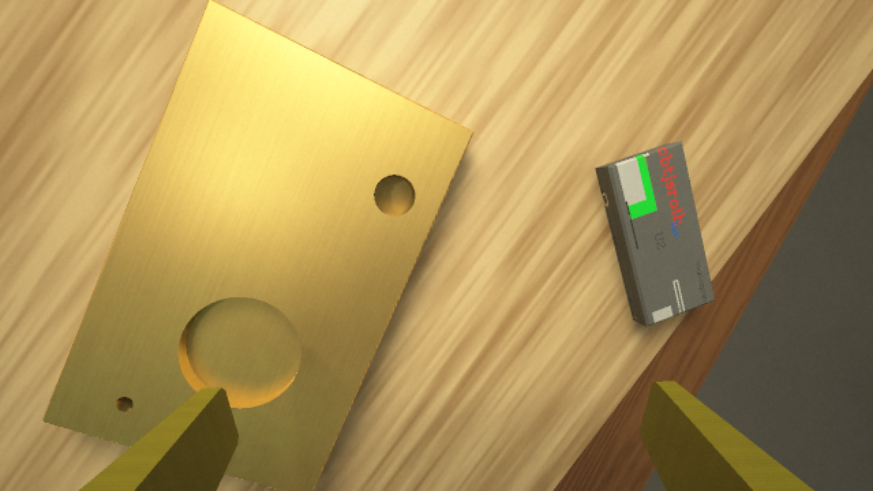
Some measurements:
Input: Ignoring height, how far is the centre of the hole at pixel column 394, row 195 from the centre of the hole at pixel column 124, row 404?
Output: 9.7 centimetres
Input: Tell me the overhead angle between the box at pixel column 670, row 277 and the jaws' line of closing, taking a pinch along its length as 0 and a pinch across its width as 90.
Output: 73 degrees
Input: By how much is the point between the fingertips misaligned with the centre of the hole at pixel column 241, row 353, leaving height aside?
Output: 5.3 centimetres
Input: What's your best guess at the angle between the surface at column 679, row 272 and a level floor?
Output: 0 degrees
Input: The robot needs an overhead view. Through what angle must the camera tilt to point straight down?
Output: 11 degrees
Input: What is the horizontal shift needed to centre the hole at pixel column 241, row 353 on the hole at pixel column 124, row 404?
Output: 3.5 centimetres
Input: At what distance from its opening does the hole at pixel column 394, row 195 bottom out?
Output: 1.2 centimetres
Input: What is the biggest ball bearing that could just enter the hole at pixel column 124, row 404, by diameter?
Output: 0.4 centimetres
